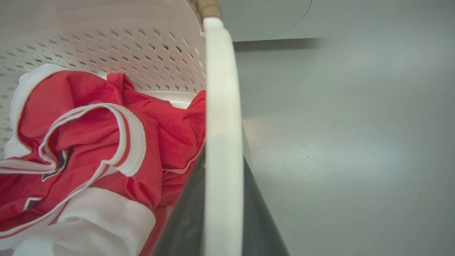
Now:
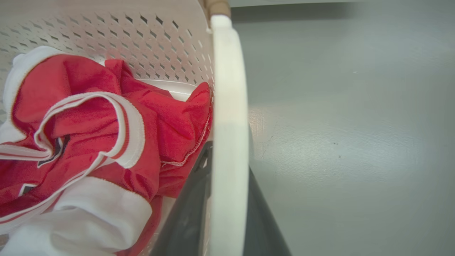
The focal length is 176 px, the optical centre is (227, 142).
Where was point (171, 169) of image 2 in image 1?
[173, 176]
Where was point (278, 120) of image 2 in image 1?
[275, 125]
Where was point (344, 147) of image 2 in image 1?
[340, 148]
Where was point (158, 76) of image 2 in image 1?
[159, 88]
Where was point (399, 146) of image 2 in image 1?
[393, 144]
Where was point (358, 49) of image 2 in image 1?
[346, 56]
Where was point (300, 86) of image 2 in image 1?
[294, 92]
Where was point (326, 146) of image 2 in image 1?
[323, 148]
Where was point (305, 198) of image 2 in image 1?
[306, 200]
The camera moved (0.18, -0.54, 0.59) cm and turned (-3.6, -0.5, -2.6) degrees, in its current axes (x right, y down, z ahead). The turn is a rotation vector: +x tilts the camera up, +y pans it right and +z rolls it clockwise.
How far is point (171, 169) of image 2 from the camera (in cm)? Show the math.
Same point in image 1: (173, 176)
Lens distortion: small
Corrected for the turn = (173, 176) rotated by (3.6, 0.5, 2.6) degrees = (174, 162)
Shift in y = 162 - 169 = -7 px, too small to triangulate
Depth by eye ≈ 16.6 cm
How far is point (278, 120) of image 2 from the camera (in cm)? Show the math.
Same point in image 1: (275, 125)
Lens distortion: small
Corrected for the turn = (275, 125) rotated by (3.6, 0.5, 2.6) degrees = (278, 116)
Shift in y = 116 - 120 = -4 px, too small to triangulate
Depth by eye ≈ 21.2 cm
